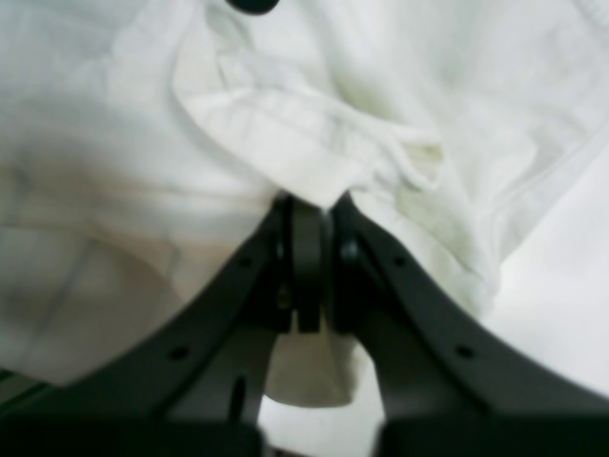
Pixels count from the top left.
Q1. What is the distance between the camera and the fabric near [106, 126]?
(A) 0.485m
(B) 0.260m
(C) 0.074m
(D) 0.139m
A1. (D)

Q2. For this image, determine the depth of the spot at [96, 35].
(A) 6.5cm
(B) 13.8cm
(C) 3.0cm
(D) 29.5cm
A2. (B)

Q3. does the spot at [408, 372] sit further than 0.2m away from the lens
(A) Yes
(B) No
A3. (B)

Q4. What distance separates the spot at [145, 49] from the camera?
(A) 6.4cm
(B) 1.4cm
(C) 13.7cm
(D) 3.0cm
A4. (C)

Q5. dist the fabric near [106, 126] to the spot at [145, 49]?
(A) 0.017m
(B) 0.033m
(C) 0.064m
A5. (B)

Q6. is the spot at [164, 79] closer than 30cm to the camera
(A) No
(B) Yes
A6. (B)

